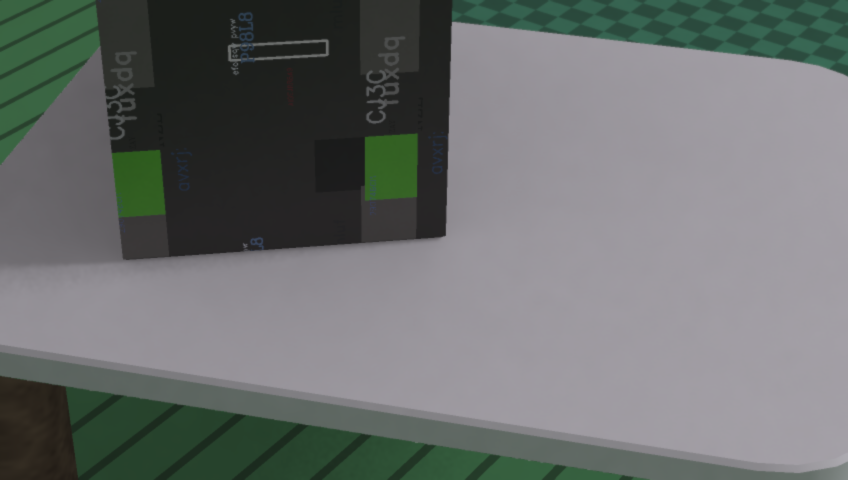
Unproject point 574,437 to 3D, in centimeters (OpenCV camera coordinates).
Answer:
(2.7, 3.6, 30.0)

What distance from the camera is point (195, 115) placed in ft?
1.068

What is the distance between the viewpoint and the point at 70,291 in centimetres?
33.4

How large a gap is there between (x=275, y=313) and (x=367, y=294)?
0.064 ft

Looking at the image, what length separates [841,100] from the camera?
40.4 cm

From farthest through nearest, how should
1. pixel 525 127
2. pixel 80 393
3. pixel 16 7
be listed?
pixel 16 7, pixel 80 393, pixel 525 127

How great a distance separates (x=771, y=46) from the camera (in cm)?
259.7

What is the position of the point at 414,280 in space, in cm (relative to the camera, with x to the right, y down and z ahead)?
(-0.2, 0.8, 33.9)

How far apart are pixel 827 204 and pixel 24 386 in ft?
0.581

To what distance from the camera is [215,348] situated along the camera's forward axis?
1.047 feet

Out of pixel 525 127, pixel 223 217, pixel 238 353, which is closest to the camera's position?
pixel 238 353

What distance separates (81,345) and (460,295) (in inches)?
2.99

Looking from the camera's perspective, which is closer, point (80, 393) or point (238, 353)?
point (238, 353)

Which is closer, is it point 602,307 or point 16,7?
point 602,307

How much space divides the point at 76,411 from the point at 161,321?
97 millimetres

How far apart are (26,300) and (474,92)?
0.419ft

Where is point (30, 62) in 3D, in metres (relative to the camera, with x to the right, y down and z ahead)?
(-0.135, -0.061, 0.564)

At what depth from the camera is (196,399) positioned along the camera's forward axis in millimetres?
314

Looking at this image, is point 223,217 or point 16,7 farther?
point 16,7

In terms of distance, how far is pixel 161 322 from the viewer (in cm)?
32.6

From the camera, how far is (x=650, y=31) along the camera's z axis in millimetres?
2634

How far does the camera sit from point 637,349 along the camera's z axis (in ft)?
1.052

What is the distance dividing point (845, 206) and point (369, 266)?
0.108 m
